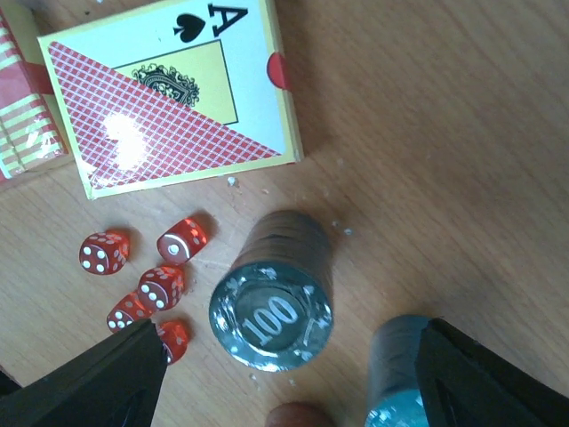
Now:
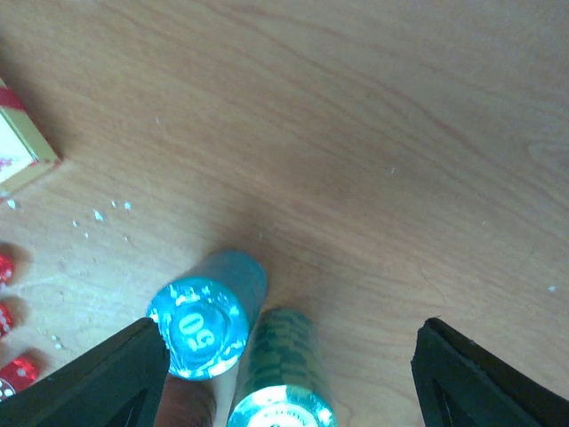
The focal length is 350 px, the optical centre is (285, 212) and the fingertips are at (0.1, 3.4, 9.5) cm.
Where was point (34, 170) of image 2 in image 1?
[274, 160]
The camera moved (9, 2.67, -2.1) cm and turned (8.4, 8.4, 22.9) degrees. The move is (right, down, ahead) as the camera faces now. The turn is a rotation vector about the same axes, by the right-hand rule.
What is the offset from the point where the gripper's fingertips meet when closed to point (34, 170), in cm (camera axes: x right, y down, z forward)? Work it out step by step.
In image 1: (274, 160)
Lens distortion: small
Corrected for the turn = (274, 160) rotated by (-8.4, -8.4, -22.9) degrees = (214, 229)
Disparity in x = 214 - 34 = 180 px
Pixels from centre = 214 - 285 = -71 px
Depth = (focal length * move right - pixels from centre * move ahead) / disparity = (350 * 9 - (-71) * (-2.1)) / 180 = (3150 - 149.1) / 180 = 3000.9 / 180 = 16.7 cm
Right of the camera ~ -12.2 cm
Down from the camera ~ -2.1 cm
Offset = (right, down, depth) - fingertips = (-12.2, -2.1, 16.7) - (0.1, 3.4, 9.5) = (-12.3, -5.5, 7.2) cm
Between the fingers? no
